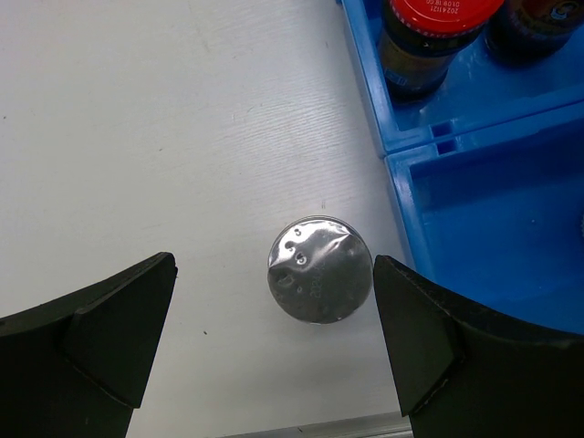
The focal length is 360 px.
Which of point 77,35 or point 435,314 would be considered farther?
point 77,35

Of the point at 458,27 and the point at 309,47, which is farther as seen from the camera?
the point at 309,47

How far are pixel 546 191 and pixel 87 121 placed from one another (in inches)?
17.59

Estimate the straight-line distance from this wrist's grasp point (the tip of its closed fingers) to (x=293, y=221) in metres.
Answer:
0.195

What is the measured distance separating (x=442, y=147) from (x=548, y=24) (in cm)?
13.0

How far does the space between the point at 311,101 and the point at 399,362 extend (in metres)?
0.275

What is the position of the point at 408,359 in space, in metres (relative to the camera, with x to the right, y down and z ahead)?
(0.037, 0.041, 0.107)

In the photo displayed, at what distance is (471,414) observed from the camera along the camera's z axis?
0.073 metres

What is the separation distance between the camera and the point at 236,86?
35.0 cm

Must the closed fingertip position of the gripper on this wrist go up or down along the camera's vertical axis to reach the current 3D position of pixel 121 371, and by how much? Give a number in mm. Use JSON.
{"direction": "down", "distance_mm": 27}

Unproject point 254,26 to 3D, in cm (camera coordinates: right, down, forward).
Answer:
(-3.0, -19.1, 34.7)

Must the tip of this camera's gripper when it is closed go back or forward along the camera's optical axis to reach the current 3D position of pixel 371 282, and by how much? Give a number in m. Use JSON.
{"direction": "forward", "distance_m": 0.040}

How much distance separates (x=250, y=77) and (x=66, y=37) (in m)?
0.208

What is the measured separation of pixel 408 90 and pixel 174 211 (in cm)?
24.2

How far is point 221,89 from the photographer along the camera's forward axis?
0.352 metres

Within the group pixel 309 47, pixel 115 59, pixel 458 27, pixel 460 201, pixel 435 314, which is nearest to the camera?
pixel 435 314

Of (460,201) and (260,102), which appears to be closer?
(460,201)

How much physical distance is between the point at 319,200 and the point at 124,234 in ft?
0.666

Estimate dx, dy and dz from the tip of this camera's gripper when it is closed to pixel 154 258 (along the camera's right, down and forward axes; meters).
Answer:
(-0.045, -0.003, -0.013)

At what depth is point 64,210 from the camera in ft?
1.238

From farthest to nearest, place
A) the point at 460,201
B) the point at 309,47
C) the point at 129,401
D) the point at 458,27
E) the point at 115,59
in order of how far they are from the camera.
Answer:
1. the point at 115,59
2. the point at 309,47
3. the point at 460,201
4. the point at 458,27
5. the point at 129,401

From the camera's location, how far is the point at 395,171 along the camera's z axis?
221 millimetres

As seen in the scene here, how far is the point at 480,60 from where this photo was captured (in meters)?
0.315

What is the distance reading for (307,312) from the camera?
7.55 inches

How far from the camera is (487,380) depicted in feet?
0.212

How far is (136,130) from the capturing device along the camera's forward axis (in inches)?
14.37

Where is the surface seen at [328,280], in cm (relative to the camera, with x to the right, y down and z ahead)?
(2.3, 3.1, 18.9)
